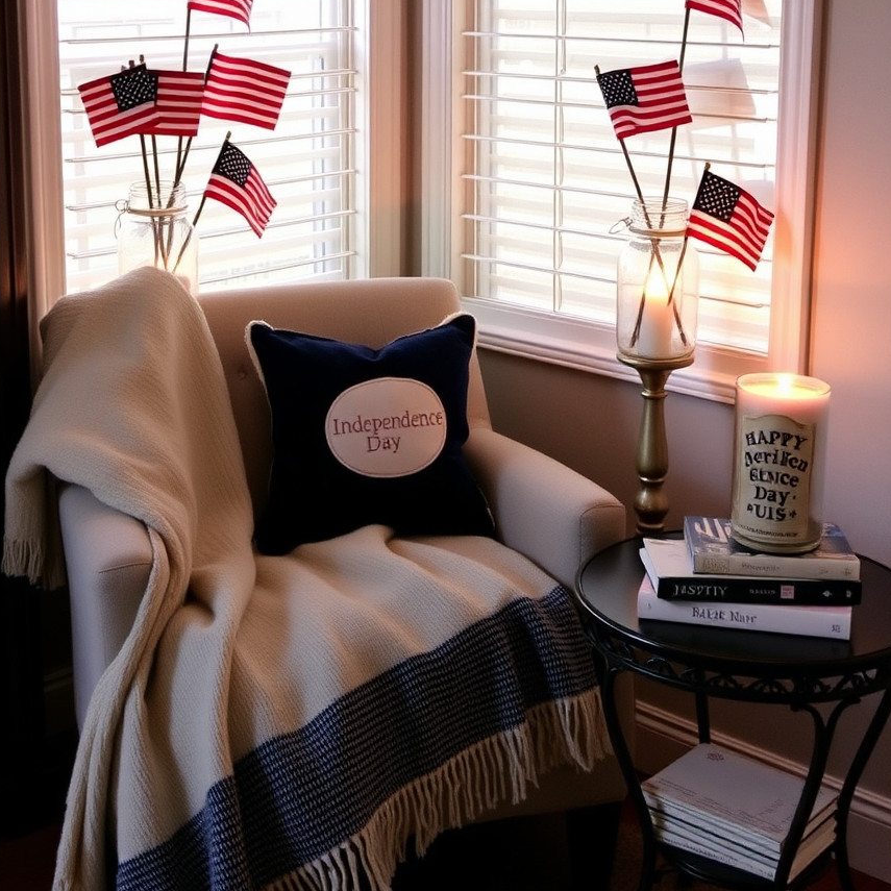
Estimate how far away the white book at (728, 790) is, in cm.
226.4
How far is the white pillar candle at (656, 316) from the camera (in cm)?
266.0
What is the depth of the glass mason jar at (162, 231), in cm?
279.1
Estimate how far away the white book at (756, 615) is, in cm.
211.7
